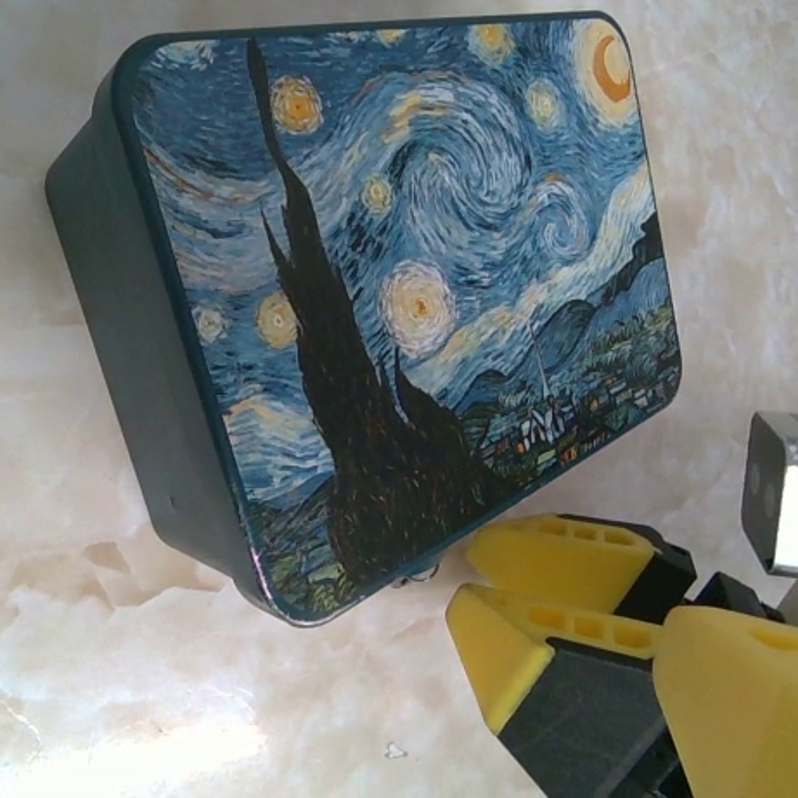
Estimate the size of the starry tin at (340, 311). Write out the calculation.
Actual size ≈ 18.2 cm
Edge pixels: (97, 353), (662, 257)
Size in the image = √((662 - 97)² + (353 - 257)²) = 573 px
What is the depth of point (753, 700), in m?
0.075
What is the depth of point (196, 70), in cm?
13.6
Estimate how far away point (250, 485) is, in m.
0.143
